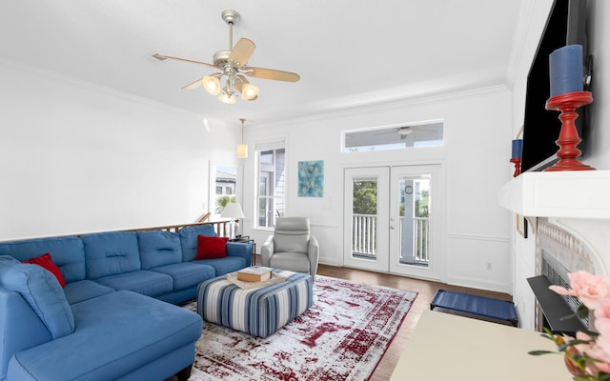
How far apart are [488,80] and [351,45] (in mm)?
2122

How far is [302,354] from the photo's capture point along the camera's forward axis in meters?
2.43

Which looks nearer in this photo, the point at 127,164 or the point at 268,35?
the point at 268,35

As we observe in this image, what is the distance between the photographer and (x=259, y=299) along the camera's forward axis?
104 inches

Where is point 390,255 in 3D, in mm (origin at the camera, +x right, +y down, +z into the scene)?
(1431, 1095, 4961)

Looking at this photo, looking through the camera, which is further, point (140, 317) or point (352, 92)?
point (352, 92)

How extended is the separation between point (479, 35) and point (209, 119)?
4.68 meters

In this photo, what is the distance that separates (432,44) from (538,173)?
264cm

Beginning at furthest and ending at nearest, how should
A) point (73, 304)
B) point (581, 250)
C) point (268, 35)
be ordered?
point (268, 35) → point (73, 304) → point (581, 250)

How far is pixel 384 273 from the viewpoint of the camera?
4.96 metres

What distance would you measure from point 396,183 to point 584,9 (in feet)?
13.0

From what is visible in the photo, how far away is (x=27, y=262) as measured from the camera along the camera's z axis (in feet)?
8.34

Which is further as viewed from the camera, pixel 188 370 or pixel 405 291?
pixel 405 291

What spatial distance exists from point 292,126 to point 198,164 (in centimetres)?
197

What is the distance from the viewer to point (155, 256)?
3631 mm

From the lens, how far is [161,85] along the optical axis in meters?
4.12

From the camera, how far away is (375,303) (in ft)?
11.8

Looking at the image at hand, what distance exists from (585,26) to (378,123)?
3.97m

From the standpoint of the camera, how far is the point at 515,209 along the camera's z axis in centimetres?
105

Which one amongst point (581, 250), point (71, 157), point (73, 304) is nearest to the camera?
point (581, 250)

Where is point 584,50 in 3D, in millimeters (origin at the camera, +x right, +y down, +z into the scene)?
(1017, -511, 1075)

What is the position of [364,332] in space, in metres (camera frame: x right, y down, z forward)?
(0.57, 1.37, 2.84)

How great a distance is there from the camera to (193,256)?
407 cm
